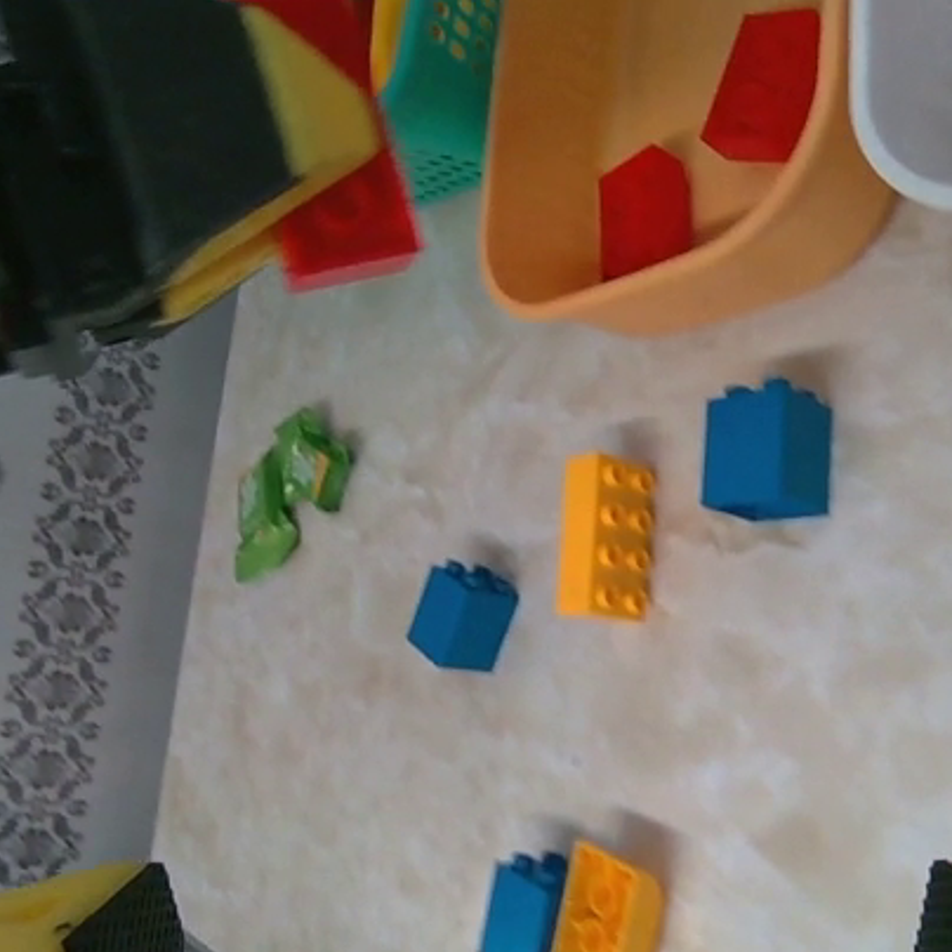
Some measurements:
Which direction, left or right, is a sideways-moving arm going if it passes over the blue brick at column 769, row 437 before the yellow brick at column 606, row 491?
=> Left
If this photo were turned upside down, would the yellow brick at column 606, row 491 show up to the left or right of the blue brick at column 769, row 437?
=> Right
